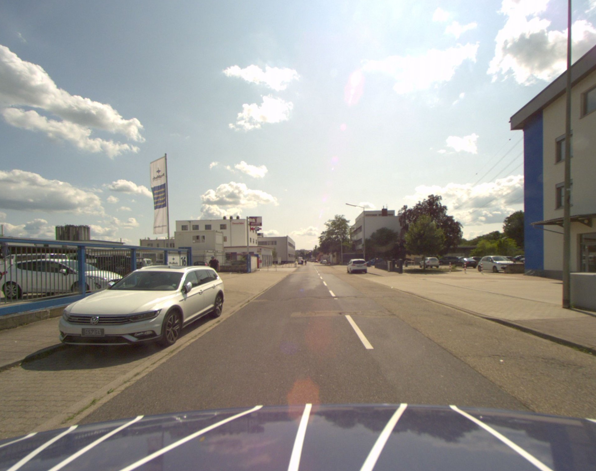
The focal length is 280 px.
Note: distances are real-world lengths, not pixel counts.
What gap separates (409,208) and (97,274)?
6012 centimetres

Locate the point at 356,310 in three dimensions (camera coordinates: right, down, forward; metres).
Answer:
(1.78, 2.27, 8.24)

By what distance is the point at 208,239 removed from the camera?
38.2 m

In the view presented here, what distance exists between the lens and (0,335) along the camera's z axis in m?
5.89

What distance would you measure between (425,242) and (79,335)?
27485 millimetres

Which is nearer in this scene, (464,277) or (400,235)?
(464,277)

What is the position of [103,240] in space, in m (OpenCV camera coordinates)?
(-44.50, 1.39, 66.64)

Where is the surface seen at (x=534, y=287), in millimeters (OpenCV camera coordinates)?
(10996, 2421, 12429)

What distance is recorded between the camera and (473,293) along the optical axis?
11.3 metres

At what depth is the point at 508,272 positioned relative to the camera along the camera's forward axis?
71.3 feet

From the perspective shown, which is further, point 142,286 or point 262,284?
point 262,284

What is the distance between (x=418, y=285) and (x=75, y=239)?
73894 millimetres

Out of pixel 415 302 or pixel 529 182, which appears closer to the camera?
pixel 415 302

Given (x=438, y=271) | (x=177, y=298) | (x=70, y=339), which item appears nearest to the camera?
(x=70, y=339)

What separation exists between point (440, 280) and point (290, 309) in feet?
39.7

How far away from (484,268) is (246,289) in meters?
20.4

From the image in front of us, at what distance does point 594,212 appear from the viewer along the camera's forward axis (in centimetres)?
1423

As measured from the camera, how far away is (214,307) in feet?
25.6

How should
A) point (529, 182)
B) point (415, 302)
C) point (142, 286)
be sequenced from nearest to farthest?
point (142, 286)
point (415, 302)
point (529, 182)

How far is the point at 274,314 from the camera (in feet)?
28.8

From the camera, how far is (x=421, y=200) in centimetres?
6187

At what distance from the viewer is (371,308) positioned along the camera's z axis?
853 centimetres

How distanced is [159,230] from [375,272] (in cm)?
1979
